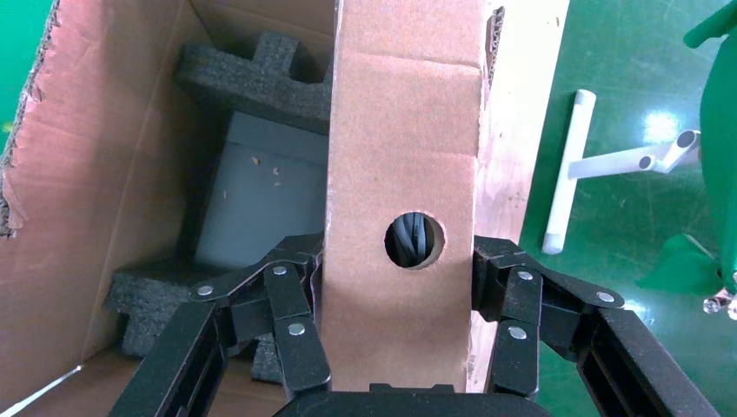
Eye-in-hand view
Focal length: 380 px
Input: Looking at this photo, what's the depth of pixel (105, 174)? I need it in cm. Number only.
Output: 33.8
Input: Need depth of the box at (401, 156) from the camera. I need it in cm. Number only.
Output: 12.6
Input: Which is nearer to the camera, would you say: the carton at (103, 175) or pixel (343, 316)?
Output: pixel (343, 316)
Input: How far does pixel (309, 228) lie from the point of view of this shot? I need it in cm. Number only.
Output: 51.7
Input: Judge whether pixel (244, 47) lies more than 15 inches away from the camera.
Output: Yes
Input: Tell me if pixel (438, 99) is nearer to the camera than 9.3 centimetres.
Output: No
